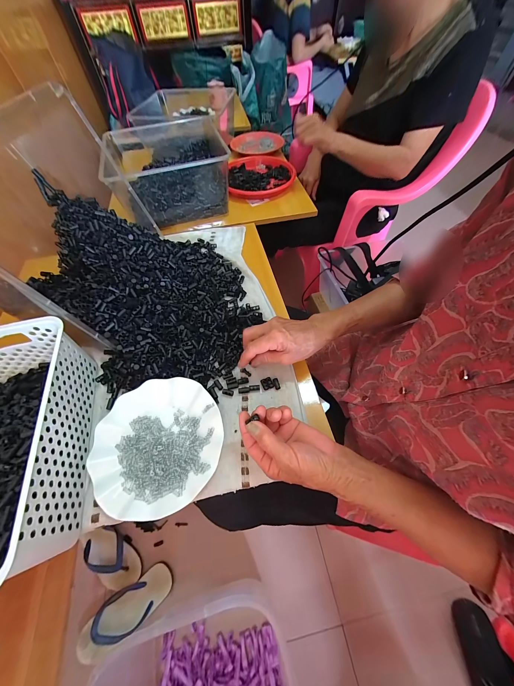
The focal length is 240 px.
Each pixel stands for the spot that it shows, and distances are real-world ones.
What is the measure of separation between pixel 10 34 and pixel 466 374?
2287 millimetres

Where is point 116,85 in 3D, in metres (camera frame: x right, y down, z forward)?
(-0.496, -0.906, 0.832)

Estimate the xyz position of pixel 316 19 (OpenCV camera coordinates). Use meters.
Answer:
(0.405, -2.192, 1.602)

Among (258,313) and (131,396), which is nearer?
(131,396)

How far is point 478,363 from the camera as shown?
21.4cm

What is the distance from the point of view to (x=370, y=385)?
0.383m

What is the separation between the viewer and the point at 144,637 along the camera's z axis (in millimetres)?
420

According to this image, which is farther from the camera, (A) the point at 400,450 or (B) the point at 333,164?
(B) the point at 333,164

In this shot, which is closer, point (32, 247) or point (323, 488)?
point (323, 488)

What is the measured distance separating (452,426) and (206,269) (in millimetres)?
493

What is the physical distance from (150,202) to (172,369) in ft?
1.582

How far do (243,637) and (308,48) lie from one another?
10.002ft

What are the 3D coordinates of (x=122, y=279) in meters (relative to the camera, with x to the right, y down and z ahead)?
(-0.249, -0.118, 0.436)

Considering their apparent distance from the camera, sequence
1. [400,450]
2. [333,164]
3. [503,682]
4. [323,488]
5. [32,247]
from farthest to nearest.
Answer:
1. [333,164]
2. [503,682]
3. [32,247]
4. [400,450]
5. [323,488]

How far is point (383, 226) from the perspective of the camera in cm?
87.3

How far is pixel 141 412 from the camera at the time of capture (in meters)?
0.374

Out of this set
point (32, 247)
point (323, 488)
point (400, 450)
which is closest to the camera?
point (323, 488)

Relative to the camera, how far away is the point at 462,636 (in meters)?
0.555

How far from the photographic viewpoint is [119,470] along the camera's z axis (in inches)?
13.02

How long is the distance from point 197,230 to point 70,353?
43.0cm

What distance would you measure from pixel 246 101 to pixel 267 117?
9.89 inches

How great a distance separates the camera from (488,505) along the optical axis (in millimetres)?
193

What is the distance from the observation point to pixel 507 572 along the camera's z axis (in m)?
0.227
